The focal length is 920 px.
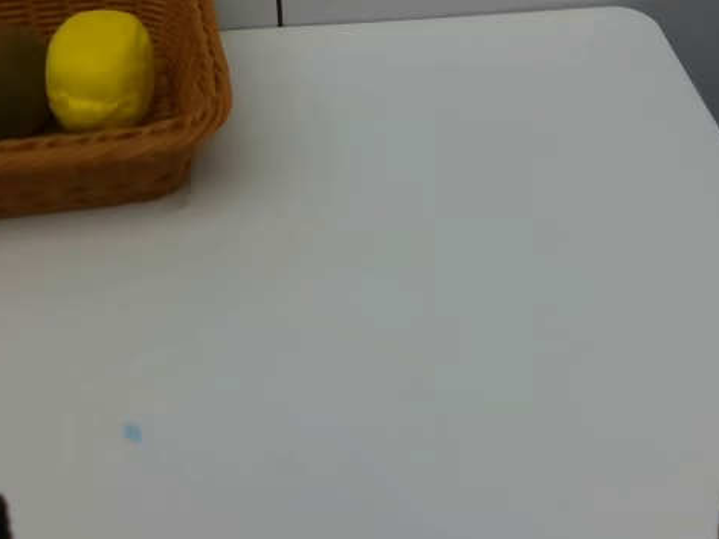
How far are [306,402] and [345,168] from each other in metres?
0.18

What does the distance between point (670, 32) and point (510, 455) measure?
0.45 meters

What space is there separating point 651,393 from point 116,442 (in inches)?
10.33

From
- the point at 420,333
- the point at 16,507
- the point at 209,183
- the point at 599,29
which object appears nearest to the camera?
the point at 16,507

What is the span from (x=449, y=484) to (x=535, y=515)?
40mm

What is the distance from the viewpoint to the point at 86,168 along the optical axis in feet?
1.60

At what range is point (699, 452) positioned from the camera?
1.437 ft

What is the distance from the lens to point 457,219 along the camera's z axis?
1.795 ft

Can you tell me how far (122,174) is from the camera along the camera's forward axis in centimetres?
52.0

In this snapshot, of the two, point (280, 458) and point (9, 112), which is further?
point (9, 112)

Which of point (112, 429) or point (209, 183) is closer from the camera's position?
point (112, 429)

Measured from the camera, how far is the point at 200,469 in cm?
42.5

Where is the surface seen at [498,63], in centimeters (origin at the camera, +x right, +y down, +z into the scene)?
(9.8, -14.5, 66.0)

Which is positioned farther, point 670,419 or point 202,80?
point 202,80

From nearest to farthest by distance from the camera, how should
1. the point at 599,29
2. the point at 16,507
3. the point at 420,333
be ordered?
the point at 16,507, the point at 420,333, the point at 599,29

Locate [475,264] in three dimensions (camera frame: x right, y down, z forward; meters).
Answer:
(0.066, -0.003, 0.521)

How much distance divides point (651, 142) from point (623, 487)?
26.1 centimetres

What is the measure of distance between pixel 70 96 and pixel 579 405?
32.6cm

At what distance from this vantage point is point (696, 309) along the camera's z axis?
0.50 m

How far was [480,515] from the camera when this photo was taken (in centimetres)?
41.2

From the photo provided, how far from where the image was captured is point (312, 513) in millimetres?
410

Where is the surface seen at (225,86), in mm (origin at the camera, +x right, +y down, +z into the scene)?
(-76, -103, 522)

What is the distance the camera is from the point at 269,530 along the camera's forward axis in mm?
404
